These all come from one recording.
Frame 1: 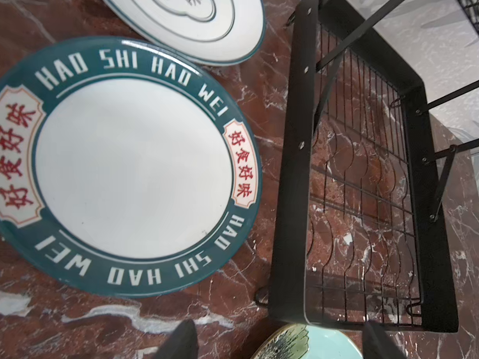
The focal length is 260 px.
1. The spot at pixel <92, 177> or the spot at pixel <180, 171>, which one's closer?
The spot at pixel <92, 177>.
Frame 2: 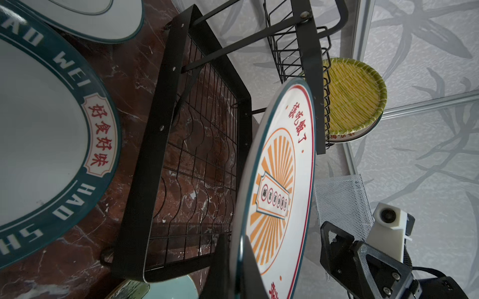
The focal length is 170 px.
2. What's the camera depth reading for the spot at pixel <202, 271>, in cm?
About 32.4cm.
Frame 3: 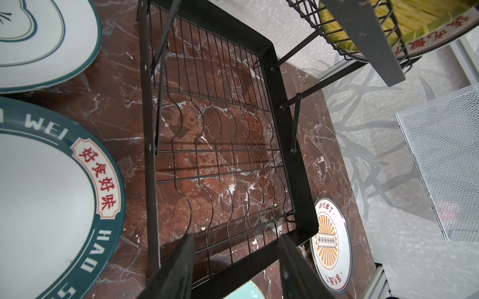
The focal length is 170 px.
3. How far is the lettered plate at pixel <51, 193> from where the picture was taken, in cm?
About 16.5cm.
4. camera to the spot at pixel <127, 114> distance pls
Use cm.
About 23.2cm.
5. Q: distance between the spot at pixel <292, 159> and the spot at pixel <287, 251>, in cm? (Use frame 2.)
About 9.6cm.
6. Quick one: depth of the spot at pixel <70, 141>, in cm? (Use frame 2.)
About 17.1cm.
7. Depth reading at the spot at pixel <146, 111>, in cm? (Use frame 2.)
About 26.6cm.
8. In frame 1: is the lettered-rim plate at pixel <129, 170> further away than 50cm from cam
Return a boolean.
False
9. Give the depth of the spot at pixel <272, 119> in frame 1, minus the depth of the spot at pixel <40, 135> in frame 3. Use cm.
16.6cm.
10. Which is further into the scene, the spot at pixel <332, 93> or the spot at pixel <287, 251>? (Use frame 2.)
The spot at pixel <332, 93>.
